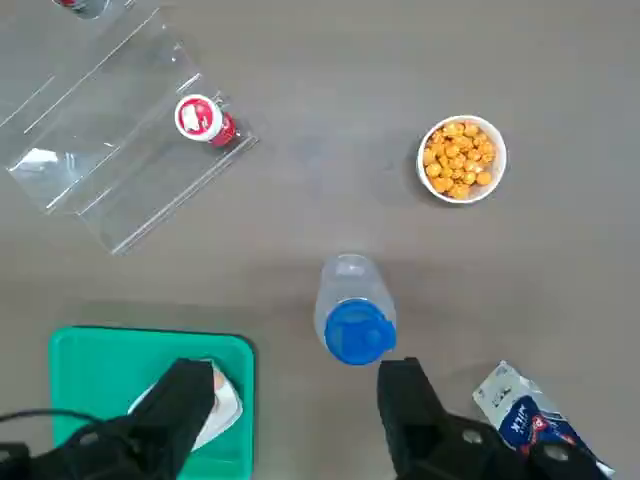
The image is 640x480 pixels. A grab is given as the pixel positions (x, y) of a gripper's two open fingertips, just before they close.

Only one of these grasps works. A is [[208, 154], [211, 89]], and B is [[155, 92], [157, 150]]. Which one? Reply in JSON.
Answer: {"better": "A", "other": "misses"}

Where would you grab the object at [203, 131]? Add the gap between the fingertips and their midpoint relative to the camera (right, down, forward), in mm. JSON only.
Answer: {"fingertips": [[195, 148], [217, 95]], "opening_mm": 74, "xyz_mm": [-152, -159, 502]}

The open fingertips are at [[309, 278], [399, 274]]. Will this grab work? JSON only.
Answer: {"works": false, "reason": "misses"}

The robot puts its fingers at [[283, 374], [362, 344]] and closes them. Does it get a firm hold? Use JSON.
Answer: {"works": false, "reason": "finger_hits_object"}

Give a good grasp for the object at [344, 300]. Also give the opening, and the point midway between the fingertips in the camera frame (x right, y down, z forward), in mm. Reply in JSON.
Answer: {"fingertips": [[312, 320], [401, 325]], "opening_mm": 89, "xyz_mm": [34, 80, 393]}

